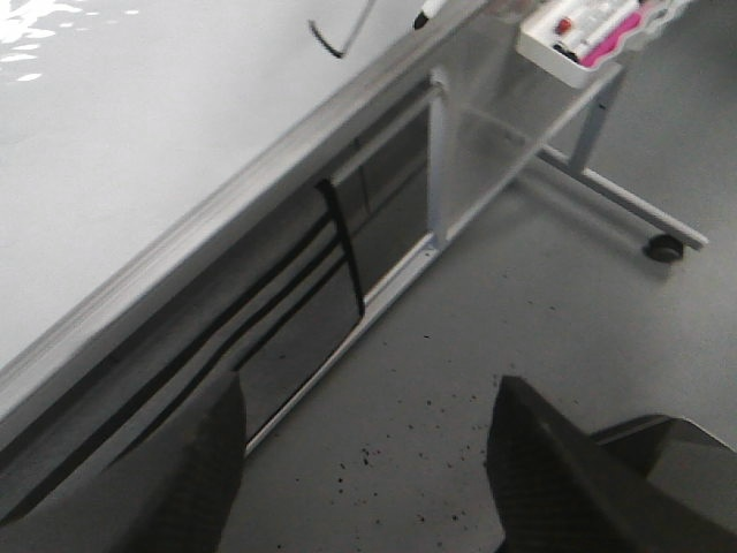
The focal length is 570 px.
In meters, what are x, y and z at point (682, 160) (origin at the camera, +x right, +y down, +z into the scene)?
(0.690, -0.205, 1.264)

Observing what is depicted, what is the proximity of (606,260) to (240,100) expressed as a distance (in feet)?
3.371

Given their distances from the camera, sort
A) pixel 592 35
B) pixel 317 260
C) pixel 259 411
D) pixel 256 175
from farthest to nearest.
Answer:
pixel 259 411
pixel 592 35
pixel 317 260
pixel 256 175

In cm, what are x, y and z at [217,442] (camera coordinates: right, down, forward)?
(-2.5, 3.1, 9.3)

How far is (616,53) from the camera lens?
546mm

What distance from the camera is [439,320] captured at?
113.4cm

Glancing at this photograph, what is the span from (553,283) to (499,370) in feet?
0.712

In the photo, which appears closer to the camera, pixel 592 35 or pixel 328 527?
pixel 592 35

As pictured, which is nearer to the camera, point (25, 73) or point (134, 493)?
point (134, 493)

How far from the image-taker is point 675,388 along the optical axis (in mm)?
1039

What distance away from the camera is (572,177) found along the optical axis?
1258 millimetres

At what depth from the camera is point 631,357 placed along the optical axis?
3.516ft

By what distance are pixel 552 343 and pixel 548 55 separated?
68.7 cm

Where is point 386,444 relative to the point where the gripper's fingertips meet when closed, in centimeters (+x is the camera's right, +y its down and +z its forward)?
(3.2, 31.2, 91.5)

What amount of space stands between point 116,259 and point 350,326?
0.394 m

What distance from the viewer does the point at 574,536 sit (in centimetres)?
7.6

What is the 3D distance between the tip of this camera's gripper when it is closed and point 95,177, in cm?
21.8

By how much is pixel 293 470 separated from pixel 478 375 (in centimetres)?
38.2

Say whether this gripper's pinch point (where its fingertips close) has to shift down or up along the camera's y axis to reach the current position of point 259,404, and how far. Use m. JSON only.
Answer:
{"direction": "down", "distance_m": 0.125}

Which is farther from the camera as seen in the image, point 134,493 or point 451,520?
point 451,520

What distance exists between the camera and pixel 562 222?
1216 millimetres

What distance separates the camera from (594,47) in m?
0.537

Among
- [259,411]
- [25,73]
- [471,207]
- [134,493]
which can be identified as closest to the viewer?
[134,493]

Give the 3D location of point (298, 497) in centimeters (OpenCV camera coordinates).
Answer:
(-12.3, 42.7, 100.3)

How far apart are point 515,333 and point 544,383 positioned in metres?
0.105

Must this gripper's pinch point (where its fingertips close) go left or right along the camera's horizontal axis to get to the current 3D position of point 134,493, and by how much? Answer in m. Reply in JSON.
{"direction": "left", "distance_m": 0.028}

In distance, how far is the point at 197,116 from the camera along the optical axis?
297 mm
